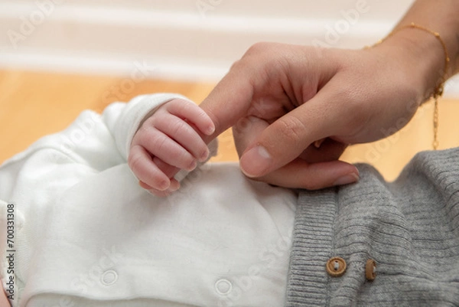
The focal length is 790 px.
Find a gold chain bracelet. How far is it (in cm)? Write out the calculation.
Position in the image: (444, 77)
Edges: (413, 22), (437, 146)
Span in pixels = sqrt((437 - 413)**2 + (146 - 22)**2) = 126 px
True span ~ 6.8 cm
Depth = focal length * true span / span in pixels = 790 * 6.8 / 126 = 42.6 cm
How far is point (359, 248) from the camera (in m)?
0.332
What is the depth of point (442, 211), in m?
0.344
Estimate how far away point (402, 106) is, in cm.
38.1
